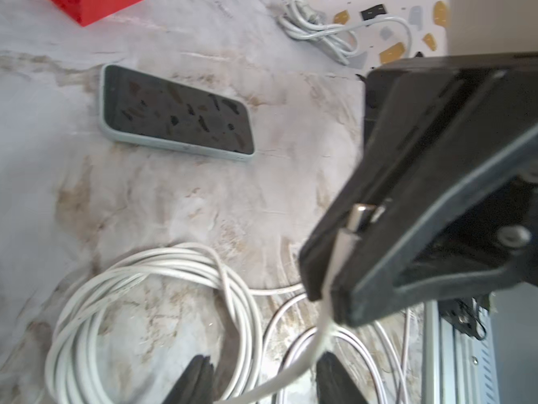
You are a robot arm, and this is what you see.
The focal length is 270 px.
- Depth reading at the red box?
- The estimated depth of the red box from the camera is 9.8 inches.
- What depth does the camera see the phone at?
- The phone lies at roughly 9.8 inches from the camera.
